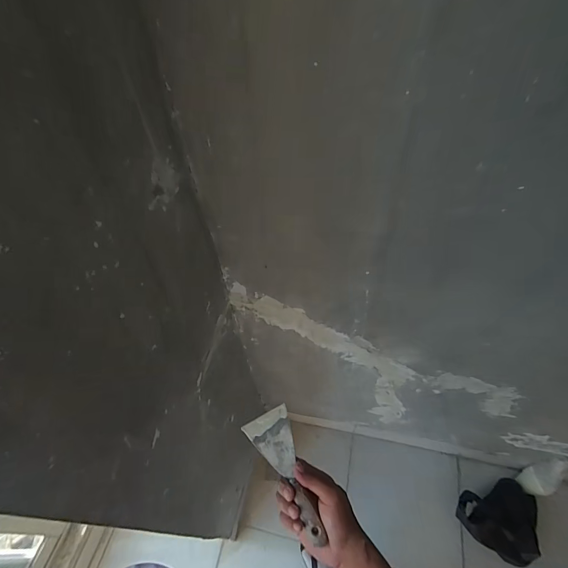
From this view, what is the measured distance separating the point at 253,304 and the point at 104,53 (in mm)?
519

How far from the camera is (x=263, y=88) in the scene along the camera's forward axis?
1.258ft

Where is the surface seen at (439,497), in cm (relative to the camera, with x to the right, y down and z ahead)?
(62.1, 85.2, 136.5)

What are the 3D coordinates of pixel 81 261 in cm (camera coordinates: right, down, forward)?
(-19.1, -2.1, 32.2)

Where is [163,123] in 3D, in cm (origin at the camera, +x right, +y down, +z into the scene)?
(-14.6, -19.4, 41.3)

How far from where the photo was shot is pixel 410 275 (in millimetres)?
570

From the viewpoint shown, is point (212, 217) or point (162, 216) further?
point (212, 217)

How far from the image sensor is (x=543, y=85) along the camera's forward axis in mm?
329

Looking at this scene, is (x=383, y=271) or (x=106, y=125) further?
(x=383, y=271)

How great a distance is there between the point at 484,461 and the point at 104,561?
4.506 ft

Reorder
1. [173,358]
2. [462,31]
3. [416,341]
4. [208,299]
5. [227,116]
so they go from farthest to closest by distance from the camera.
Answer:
[416,341] > [208,299] > [173,358] > [227,116] > [462,31]

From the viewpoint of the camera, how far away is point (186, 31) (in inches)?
13.97

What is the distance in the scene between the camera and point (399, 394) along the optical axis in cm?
98.4

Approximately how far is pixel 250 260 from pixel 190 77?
30.9 centimetres

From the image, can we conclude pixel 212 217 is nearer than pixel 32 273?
No

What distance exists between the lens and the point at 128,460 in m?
0.45

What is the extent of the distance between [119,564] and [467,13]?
160.0 cm

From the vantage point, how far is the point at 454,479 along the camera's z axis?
1324mm

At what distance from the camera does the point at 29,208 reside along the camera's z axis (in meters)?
0.26

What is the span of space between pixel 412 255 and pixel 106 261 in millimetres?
425

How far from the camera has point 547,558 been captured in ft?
3.65

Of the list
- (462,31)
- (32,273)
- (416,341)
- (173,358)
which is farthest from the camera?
(416,341)

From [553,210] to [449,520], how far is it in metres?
1.37
